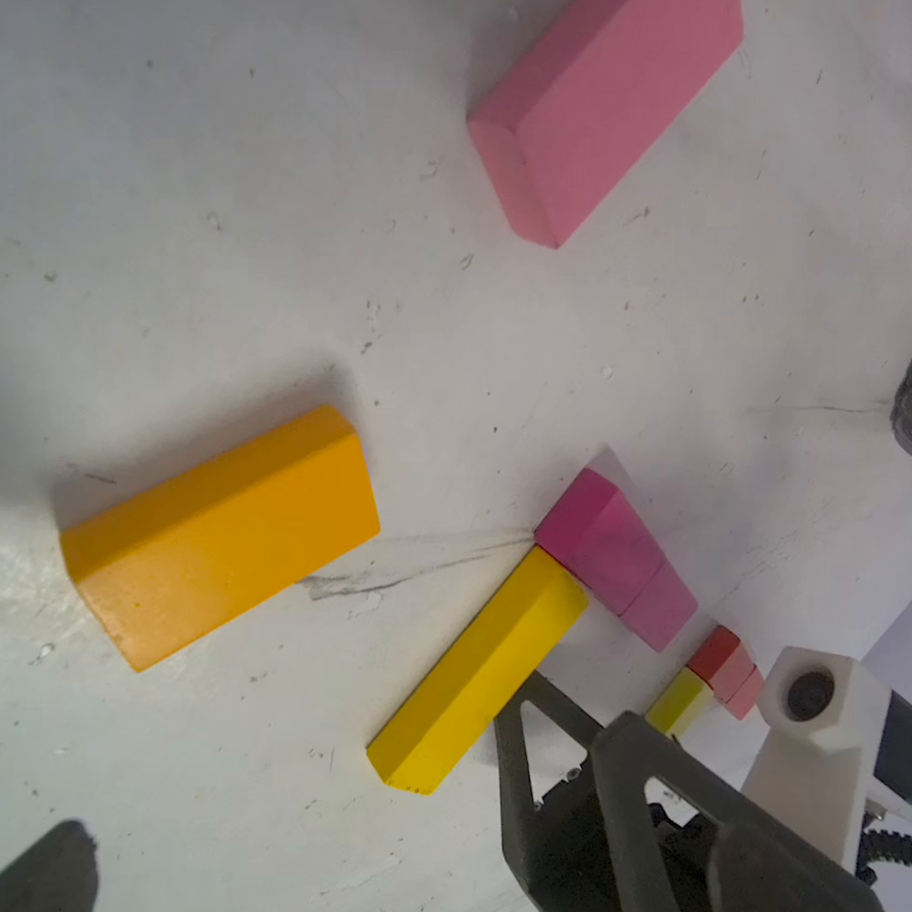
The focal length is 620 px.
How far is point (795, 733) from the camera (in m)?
0.223
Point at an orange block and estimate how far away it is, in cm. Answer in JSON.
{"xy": [221, 533], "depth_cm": 12.1}
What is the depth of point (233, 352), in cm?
12.0
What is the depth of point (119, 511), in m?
0.120
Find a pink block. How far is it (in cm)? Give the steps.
Position in the image: (601, 85)
Edge pixels: (548, 28), (664, 131)
Size in pixels = √((664 - 548)² + (131 - 28)²) = 155 px
True size ≈ 3.2 cm
Depth = focal length · true size / size in pixels = 620 · 3.2 / 155 = 12.8 cm
